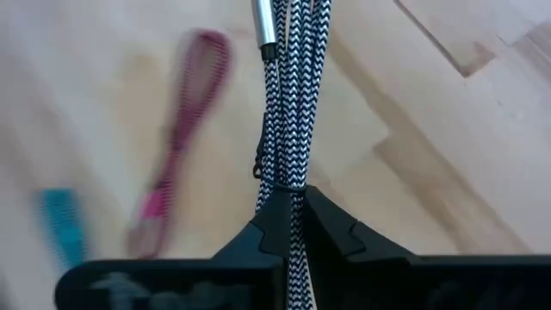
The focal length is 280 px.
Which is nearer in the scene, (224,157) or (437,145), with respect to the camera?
(437,145)

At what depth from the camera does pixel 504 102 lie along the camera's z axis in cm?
14.0

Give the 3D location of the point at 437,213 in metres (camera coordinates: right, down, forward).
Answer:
(0.088, 0.032, 0.148)

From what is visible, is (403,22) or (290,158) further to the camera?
(403,22)

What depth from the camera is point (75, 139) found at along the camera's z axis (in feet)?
0.70

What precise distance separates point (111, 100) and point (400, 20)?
0.20m

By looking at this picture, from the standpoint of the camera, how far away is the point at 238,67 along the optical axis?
0.584 ft

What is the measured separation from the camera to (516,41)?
138 millimetres

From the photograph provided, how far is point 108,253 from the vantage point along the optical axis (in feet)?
0.68

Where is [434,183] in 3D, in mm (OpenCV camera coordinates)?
(86, 16, 149)

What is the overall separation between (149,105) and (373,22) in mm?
153

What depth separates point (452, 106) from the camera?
0.479ft

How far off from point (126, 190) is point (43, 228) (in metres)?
0.09

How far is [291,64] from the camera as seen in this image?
4.03 inches

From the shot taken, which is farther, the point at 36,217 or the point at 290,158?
the point at 36,217

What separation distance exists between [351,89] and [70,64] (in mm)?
212

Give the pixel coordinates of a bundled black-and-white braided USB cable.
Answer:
(288,95)

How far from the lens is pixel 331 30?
162 millimetres
